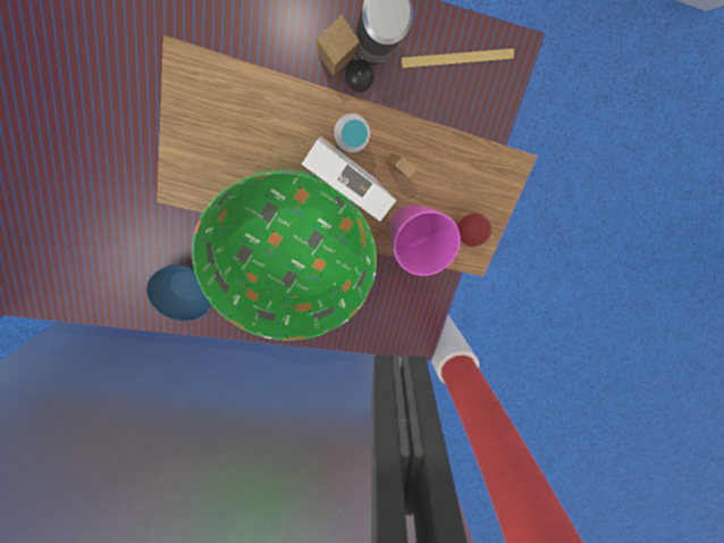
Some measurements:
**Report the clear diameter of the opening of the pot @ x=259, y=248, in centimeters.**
roughly 24.7 cm

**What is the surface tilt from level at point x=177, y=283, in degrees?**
roughly 1 deg

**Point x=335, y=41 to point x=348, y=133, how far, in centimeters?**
roughly 10.5 cm

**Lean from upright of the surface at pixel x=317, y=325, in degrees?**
roughly 3 deg

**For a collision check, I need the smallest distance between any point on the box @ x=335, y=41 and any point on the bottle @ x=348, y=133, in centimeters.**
roughly 5.3 cm

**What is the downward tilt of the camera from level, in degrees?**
roughly 66 deg

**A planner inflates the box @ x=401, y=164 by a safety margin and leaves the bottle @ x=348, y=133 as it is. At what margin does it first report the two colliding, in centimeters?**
roughly 5.0 cm

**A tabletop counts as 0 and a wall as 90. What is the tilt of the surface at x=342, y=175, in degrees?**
roughly 0 deg

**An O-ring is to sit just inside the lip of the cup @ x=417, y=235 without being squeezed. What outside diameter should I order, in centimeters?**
roughly 9.5 cm

